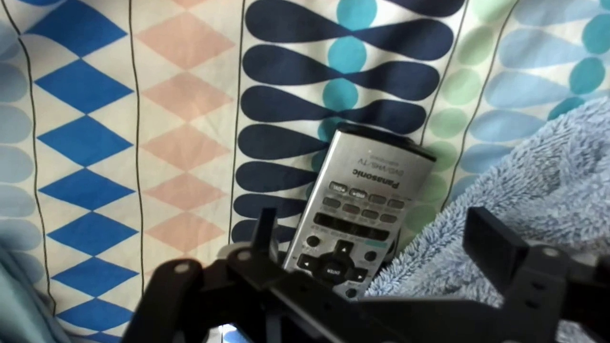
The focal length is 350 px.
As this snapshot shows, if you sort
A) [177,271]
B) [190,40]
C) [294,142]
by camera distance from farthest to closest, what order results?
1. [294,142]
2. [190,40]
3. [177,271]

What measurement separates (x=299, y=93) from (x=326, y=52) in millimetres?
22

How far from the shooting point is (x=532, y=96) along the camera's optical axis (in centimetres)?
16.4

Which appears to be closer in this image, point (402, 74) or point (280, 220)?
point (402, 74)

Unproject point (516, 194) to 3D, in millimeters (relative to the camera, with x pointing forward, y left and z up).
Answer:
(167, -100, -10)

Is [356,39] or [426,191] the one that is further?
[426,191]

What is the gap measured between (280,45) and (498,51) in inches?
3.85

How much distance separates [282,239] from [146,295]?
106mm

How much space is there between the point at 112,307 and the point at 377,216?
157 millimetres

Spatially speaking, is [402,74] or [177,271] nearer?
[177,271]

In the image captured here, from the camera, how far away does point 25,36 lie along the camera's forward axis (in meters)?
0.15

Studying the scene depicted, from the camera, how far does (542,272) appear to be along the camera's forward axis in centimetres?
9.8

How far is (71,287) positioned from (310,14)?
0.19 metres

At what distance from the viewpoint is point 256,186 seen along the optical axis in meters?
0.18

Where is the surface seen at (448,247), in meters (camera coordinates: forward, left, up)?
(0.170, -0.068, -0.035)

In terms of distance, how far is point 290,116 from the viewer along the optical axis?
0.17 m

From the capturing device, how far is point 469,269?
6.22 inches

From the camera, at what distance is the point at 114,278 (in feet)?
0.63

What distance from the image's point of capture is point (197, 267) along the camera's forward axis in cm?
10.7

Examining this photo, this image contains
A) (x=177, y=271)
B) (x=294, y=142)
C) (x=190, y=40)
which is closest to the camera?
(x=177, y=271)

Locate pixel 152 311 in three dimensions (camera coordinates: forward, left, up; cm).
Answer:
(8.9, 3.9, -3.5)

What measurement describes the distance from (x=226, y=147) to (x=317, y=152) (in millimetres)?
46

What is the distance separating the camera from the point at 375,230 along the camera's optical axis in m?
0.18
